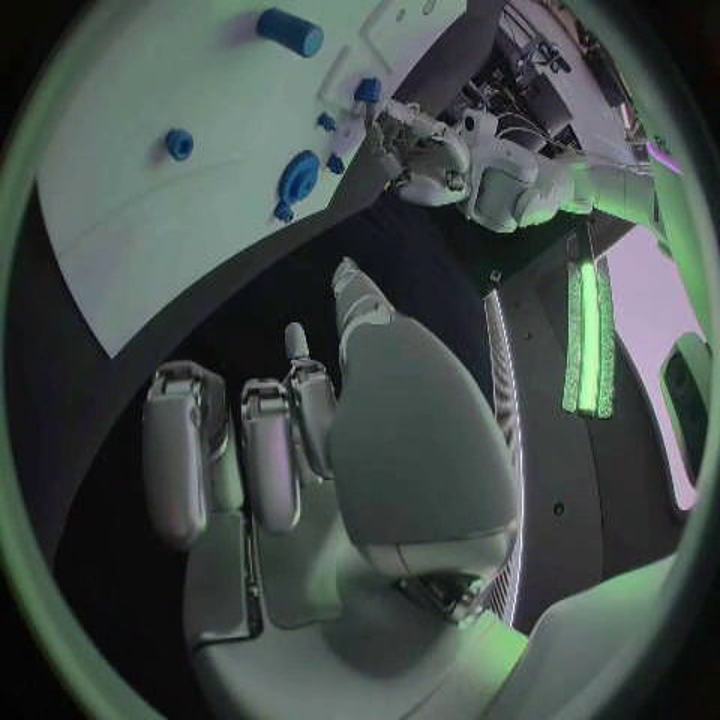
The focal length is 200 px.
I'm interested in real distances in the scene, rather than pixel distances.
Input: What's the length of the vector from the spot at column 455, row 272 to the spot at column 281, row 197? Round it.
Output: about 215 centimetres
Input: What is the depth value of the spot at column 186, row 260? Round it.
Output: about 14 centimetres
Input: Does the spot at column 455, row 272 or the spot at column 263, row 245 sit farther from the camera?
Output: the spot at column 455, row 272
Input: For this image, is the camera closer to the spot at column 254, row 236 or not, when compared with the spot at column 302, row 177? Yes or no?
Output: no
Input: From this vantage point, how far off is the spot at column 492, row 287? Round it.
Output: about 207 centimetres
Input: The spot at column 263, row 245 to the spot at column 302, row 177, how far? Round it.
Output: about 12 centimetres
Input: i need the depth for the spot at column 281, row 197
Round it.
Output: about 20 centimetres
